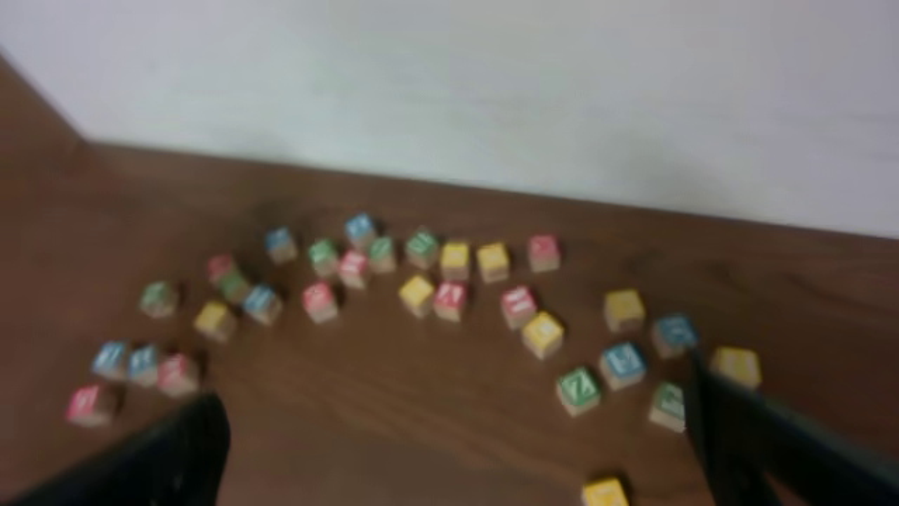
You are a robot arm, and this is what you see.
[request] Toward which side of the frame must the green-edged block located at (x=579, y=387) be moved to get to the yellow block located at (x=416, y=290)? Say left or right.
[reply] left
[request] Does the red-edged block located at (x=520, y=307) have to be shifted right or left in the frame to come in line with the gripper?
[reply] left
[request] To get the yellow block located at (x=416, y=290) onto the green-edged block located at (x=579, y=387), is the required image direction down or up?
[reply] down
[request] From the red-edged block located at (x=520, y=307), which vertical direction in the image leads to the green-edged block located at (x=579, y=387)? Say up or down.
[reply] down
